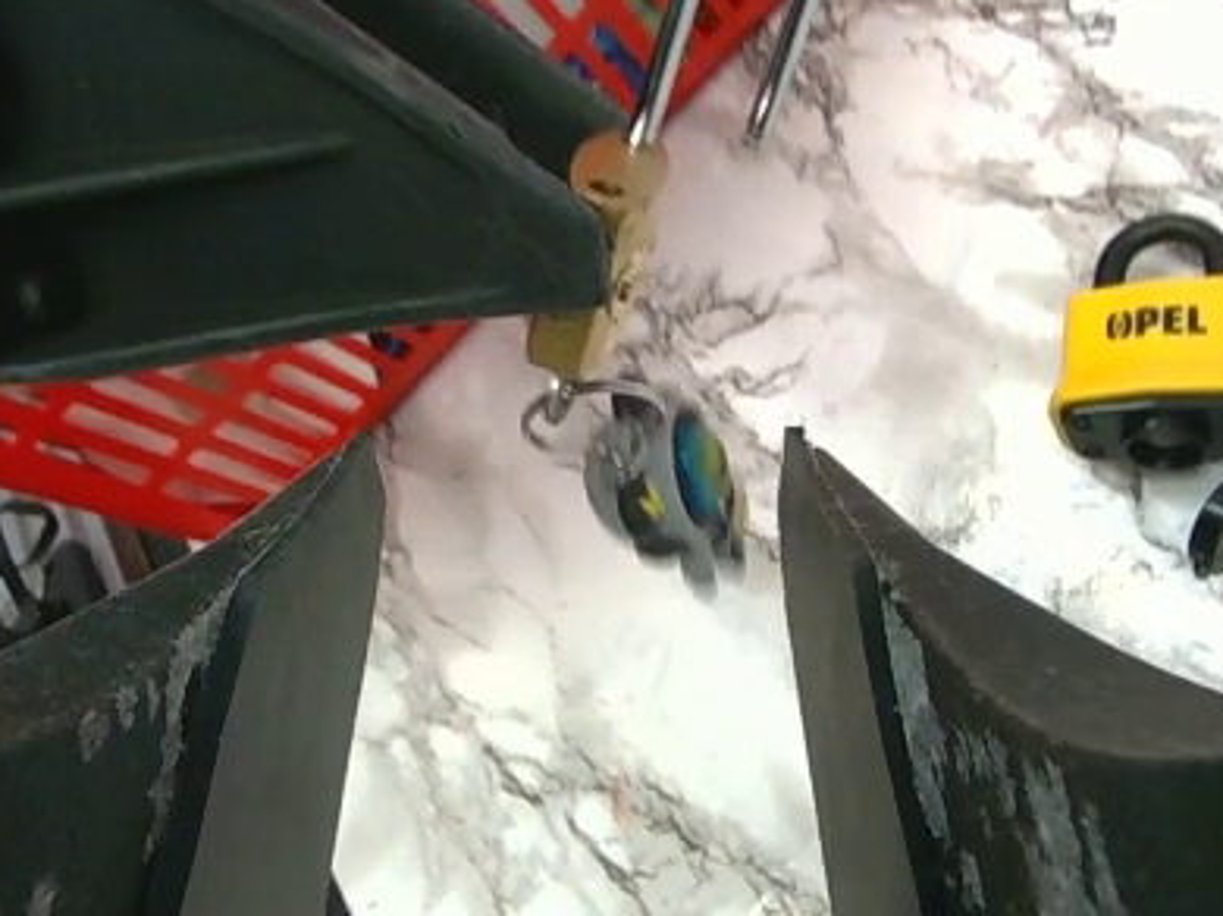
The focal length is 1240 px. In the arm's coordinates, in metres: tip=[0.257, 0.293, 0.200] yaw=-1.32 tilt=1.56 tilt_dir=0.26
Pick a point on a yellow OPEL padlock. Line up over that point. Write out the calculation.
Yellow OPEL padlock: pixel (1164, 390)
Going straight down, the gripper lands at: (1067, 848)
Offset right in the image ~ 0.053 m
Offset up in the image ~ 0.080 m
Image right, in the arm's axes = (cos(yaw), sin(yaw)) = (cos(-1.32), sin(-1.32)) = (0.248, -0.969)
Image up, in the arm's axes = (-sin(yaw), cos(yaw)) = (0.969, 0.248)
Move = offset right * image right + offset up * image up = 0.053 * (0.248, -0.969) + 0.080 * (0.969, 0.248) = (0.091, -0.032) m
Target = tip + move = (0.257, 0.293) + (0.091, -0.032) = (0.348, 0.261) m
Distance to move = sqrt(0.091**2 + (-0.032)**2) = 0.096 m
Lined up already (within 0.02 m)? 0.096 >= 0.02, so no
